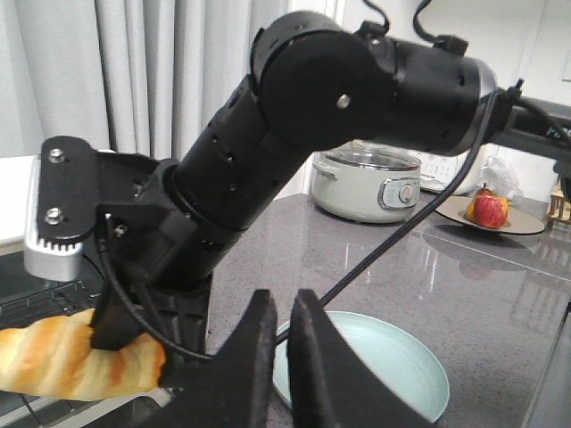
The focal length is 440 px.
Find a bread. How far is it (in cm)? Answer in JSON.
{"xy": [48, 357], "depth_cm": 28.3}
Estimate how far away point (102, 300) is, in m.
0.28
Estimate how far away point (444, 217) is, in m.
1.03
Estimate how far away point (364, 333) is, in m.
0.56
